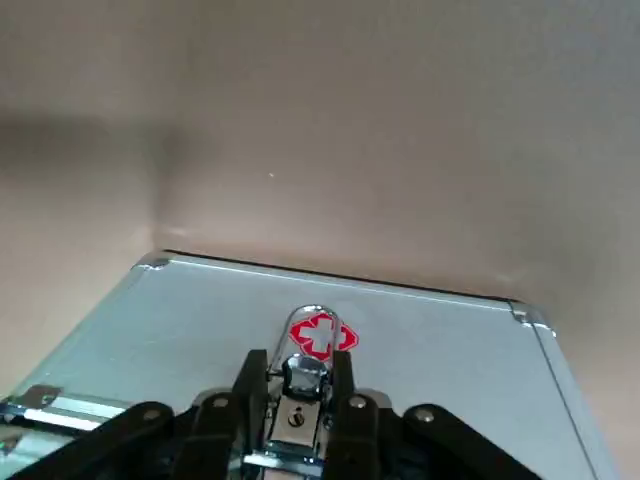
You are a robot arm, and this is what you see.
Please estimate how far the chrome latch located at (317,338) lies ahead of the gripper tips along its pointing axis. 3.3 cm.
